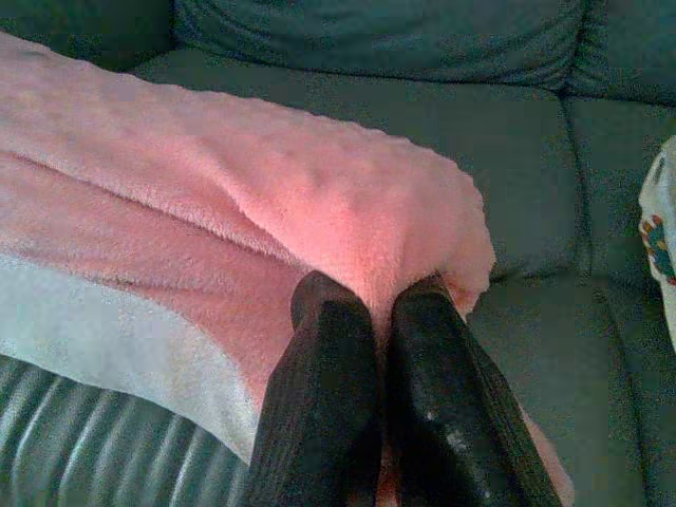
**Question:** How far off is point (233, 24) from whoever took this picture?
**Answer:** Looks like 48.6cm.

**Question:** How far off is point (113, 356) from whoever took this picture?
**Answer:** Looks like 12.0cm.

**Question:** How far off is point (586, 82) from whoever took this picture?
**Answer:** Looks like 46.4cm.

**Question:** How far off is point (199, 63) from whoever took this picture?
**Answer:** Looks like 50.0cm.

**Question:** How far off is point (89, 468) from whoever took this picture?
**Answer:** Looks like 21.7cm.

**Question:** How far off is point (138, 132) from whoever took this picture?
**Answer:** Looks like 13.5cm.

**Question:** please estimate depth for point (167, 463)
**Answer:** 21.0cm or so.

